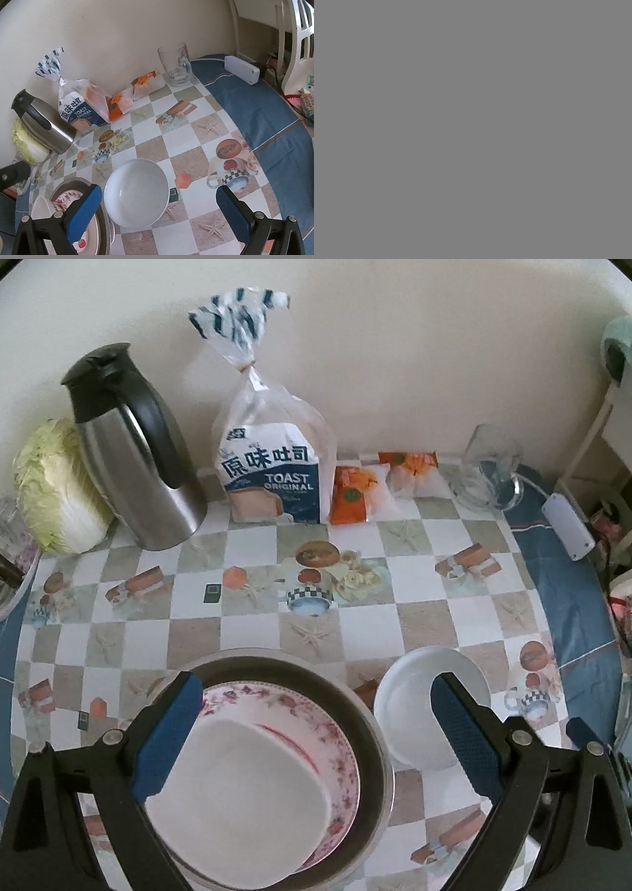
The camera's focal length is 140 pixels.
How far off is the white bowl near [136, 193] from whoever took this picture?
A) 310 millimetres
B) 437 millimetres
C) 219 millimetres
C)

Pixel [98, 133] is further than the checked tablecloth near [178, 148] by how much?
A) 123 millimetres
B) 253 millimetres
A)

How much distance separates the camera from pixel [217, 120]?
A) 391 millimetres
B) 274 millimetres
B)

